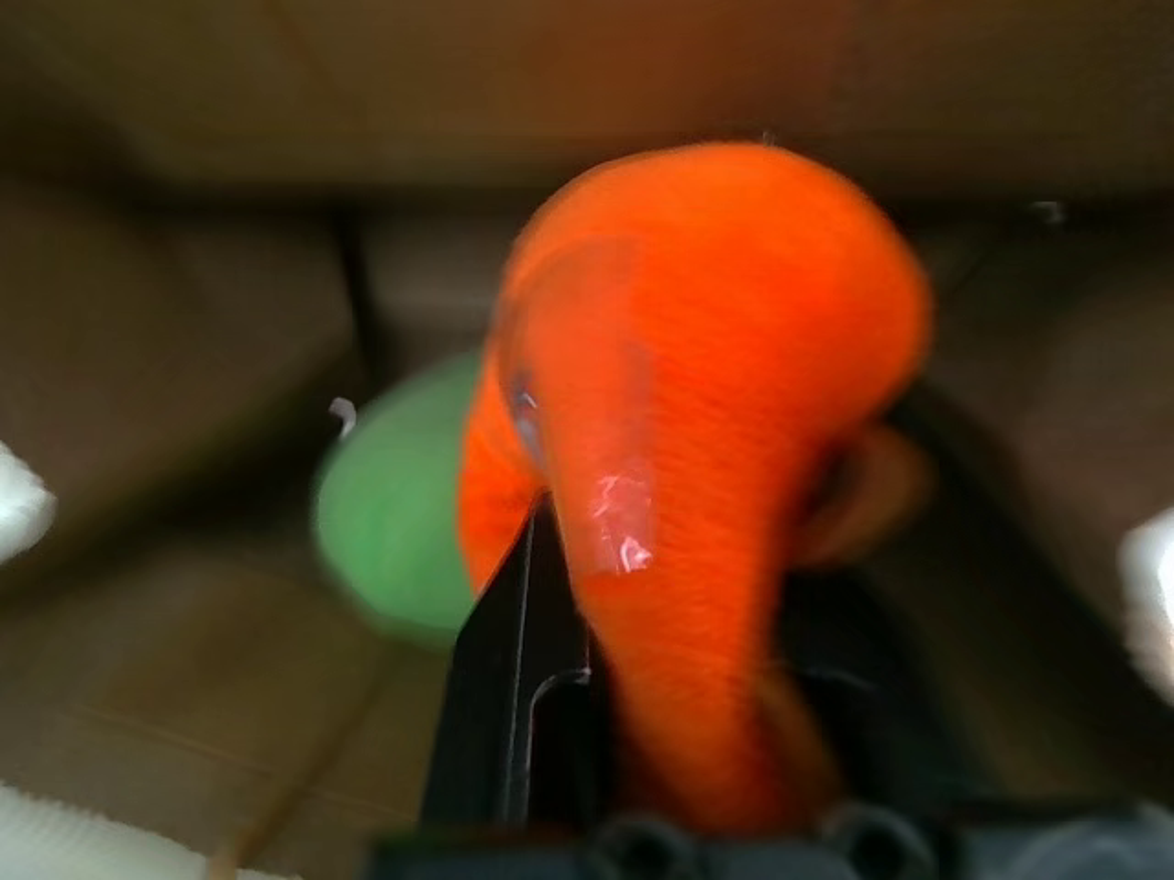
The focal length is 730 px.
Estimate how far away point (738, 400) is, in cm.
6.1
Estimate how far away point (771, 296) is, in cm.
6.5
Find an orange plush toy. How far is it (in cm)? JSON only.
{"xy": [716, 310], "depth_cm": 6.3}
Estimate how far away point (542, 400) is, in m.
0.07
